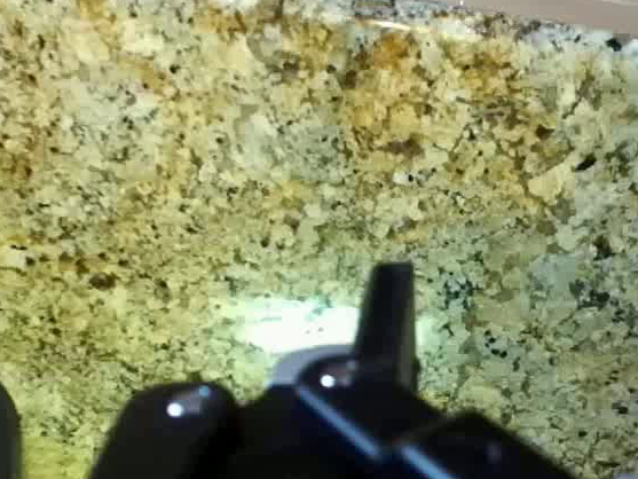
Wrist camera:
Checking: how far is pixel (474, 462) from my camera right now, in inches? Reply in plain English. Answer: The camera is separated from pixel (474, 462) by 3.5in.
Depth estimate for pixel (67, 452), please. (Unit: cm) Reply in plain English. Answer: Pixel (67, 452) sits 60.2cm from the camera.
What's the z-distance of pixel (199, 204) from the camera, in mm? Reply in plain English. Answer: Measured from the camera, pixel (199, 204) is 497mm away.
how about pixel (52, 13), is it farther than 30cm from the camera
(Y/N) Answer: Y
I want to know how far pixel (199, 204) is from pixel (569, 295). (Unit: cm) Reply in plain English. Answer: Taking depth into account, pixel (199, 204) and pixel (569, 295) are 22.0cm apart.
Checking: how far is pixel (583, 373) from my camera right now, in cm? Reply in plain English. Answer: The distance between the lens and pixel (583, 373) is 50.5cm.
